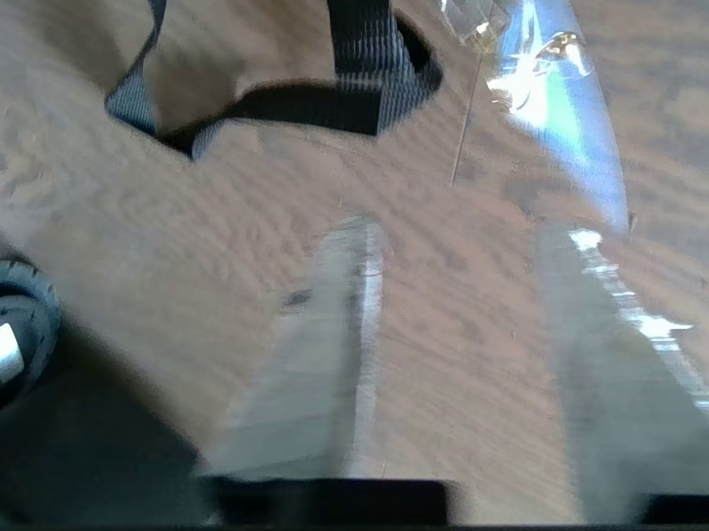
Question: Say whether the spot at (x=113, y=300) sits closer to the lens than the spot at (x=528, y=227) does.
a. No b. Yes
Answer: a. No

Question: Need to know the nearer one: the spot at (x=87, y=173) or the spot at (x=302, y=126).
a. the spot at (x=302, y=126) b. the spot at (x=87, y=173)
Answer: a. the spot at (x=302, y=126)

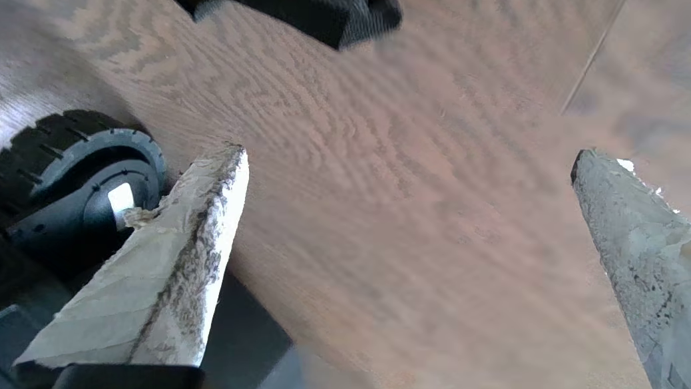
Question: Say whether the spot at (x=619, y=373) sits closer to the lens than the spot at (x=315, y=19) does.
a. Yes b. No
Answer: b. No

Question: Need to know the nearer one: the spot at (x=445, y=388) or the spot at (x=275, y=0).
a. the spot at (x=275, y=0) b. the spot at (x=445, y=388)
Answer: a. the spot at (x=275, y=0)

